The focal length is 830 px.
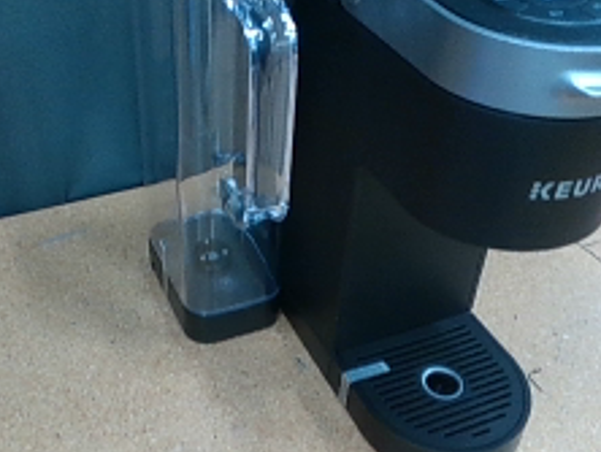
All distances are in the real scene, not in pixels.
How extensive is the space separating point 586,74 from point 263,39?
6.44 inches

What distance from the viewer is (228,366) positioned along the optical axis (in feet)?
1.959

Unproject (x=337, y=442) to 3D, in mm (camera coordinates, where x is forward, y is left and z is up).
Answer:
(552, -24, -144)

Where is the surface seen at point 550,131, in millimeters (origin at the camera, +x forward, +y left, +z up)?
(372, -110, 42)

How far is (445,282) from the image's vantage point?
580mm

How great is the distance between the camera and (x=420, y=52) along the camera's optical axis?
39.1 cm

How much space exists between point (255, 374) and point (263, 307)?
0.052m

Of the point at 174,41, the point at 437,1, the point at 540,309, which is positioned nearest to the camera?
the point at 437,1

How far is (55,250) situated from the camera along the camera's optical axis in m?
0.685

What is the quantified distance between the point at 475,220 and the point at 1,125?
44.5 cm

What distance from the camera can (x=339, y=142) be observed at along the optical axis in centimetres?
48.7

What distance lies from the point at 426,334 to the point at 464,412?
0.070 metres

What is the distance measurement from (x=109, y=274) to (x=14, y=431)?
0.528 ft

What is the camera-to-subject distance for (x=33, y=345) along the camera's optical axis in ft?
1.970

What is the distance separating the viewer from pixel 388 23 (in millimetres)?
411

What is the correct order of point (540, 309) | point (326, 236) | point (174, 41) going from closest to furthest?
1. point (174, 41)
2. point (326, 236)
3. point (540, 309)

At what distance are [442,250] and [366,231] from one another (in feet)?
0.232

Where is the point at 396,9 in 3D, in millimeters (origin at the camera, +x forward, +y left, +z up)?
(402, -46, 104)

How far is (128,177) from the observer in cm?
77.6

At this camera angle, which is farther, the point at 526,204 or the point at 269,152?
the point at 269,152

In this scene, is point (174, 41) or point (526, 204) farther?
point (174, 41)

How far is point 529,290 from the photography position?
27.00 inches

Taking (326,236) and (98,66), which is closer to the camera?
(326,236)
